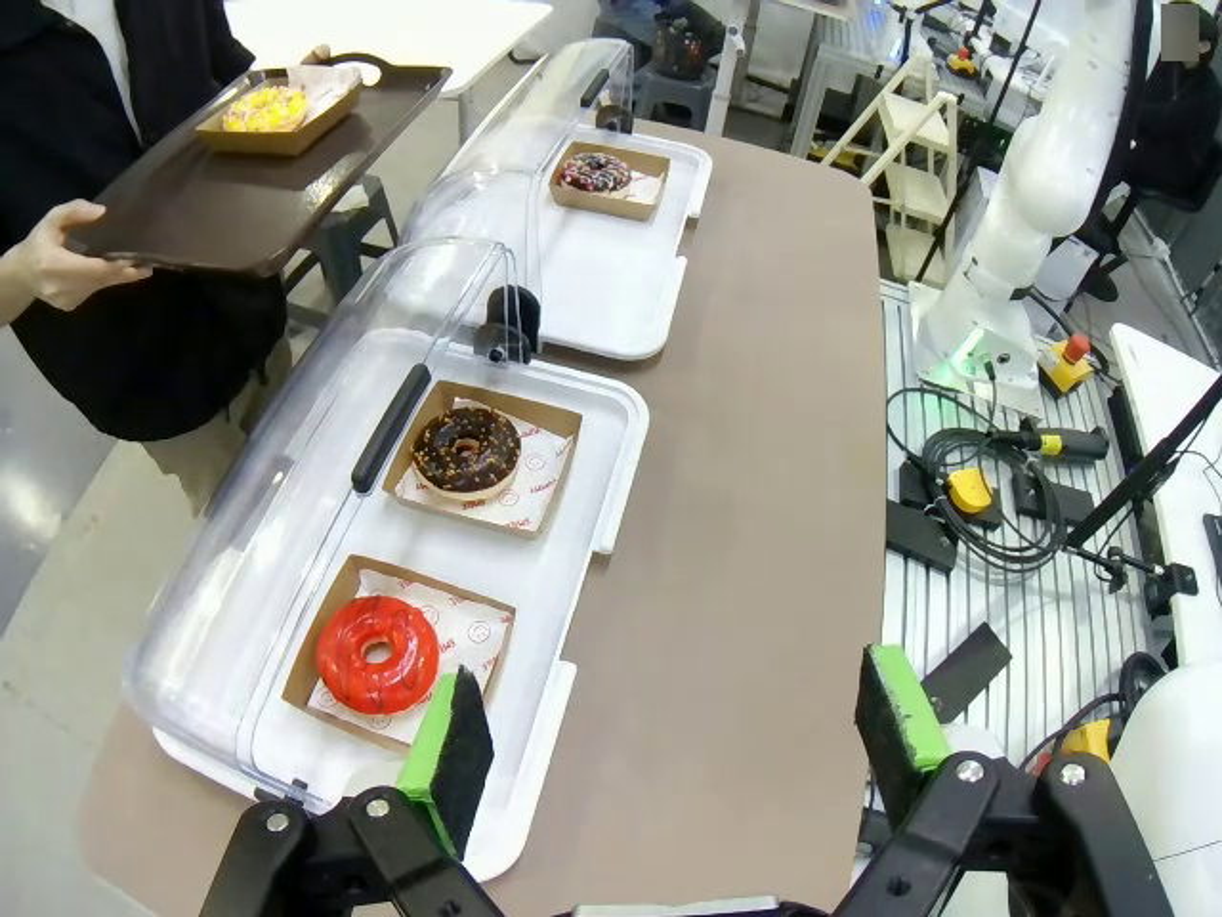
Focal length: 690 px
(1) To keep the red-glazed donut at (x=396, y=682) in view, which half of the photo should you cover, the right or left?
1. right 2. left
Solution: 1. right
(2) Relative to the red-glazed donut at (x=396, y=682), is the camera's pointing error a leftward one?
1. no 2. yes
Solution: 1. no
